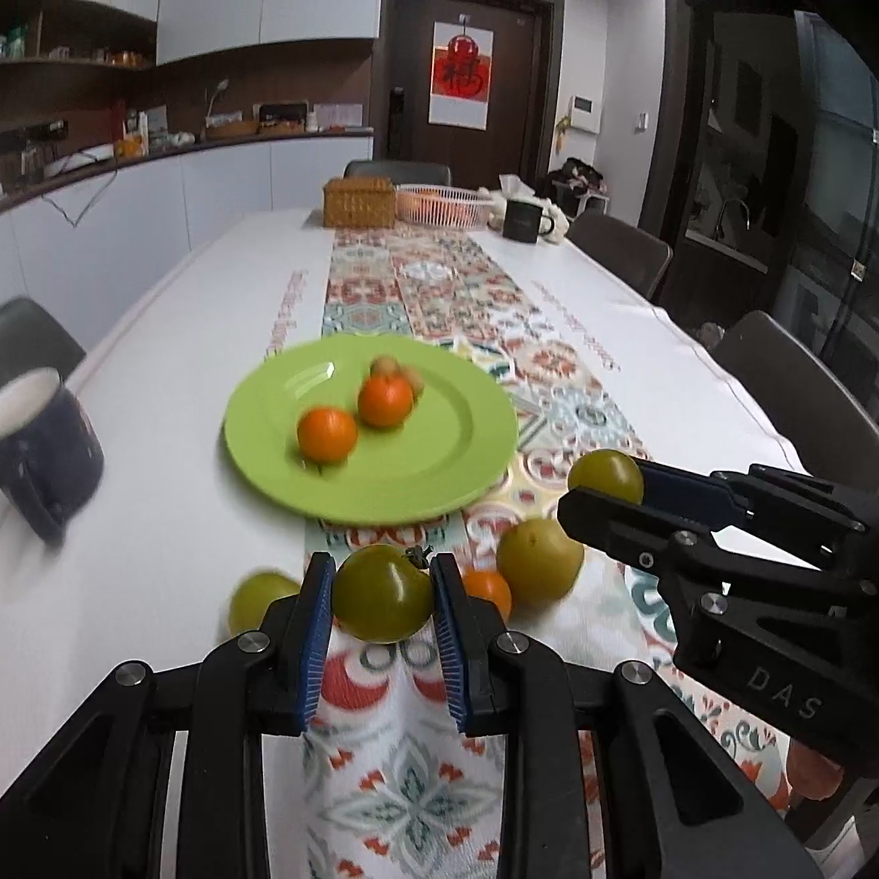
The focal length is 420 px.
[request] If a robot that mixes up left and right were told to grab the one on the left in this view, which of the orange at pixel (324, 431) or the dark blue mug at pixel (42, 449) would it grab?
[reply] the orange
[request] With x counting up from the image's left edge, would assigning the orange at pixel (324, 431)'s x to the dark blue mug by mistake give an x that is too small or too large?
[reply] too large
